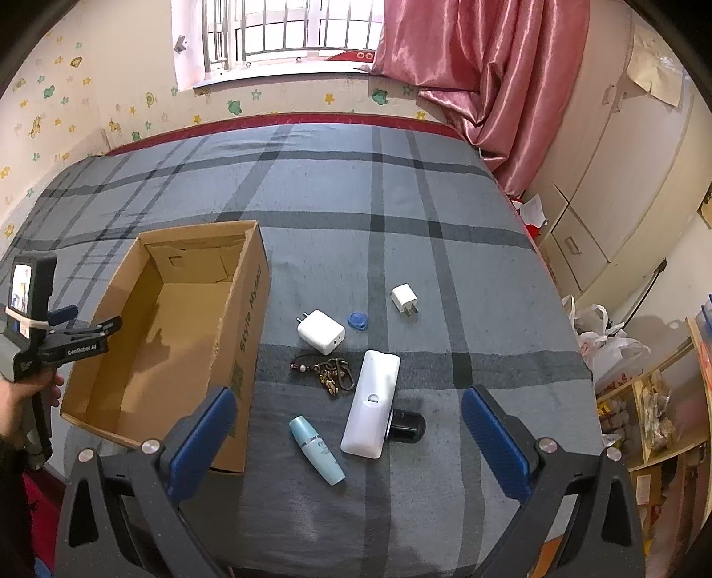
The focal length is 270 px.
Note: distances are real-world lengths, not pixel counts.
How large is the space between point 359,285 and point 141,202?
0.685 m

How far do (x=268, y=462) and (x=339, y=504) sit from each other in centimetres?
9.4

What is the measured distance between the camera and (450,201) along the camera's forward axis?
1.913 ft

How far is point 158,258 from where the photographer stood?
14.43 inches

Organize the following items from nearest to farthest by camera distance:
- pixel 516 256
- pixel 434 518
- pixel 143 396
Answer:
pixel 434 518 < pixel 143 396 < pixel 516 256

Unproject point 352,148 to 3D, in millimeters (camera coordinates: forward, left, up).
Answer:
(702, -1, 468)

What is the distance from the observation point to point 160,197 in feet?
1.887

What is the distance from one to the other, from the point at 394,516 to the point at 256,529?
0.154 m

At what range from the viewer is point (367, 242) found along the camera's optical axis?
1.587 feet

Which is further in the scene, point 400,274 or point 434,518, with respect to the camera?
point 400,274

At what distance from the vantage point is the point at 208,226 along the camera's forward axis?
331 mm

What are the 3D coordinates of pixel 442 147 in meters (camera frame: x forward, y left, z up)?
(0.751, -0.296, 0.527)

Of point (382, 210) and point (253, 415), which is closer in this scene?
point (253, 415)

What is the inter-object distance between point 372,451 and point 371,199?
0.489 m

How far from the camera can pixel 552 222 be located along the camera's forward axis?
1.027 meters

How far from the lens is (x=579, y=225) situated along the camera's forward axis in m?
0.834

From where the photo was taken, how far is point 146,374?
0.314m

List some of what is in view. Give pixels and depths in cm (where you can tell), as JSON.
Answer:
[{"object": "blue tag", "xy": [357, 321], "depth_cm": 38.2}, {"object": "pink curtain", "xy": [485, 85]}, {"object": "large white charger", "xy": [321, 331], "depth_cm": 35.2}, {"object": "white remote", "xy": [370, 405], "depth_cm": 30.4}, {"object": "small white charger", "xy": [405, 300], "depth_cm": 38.8}, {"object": "open cardboard box", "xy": [249, 320], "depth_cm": 31.3}]
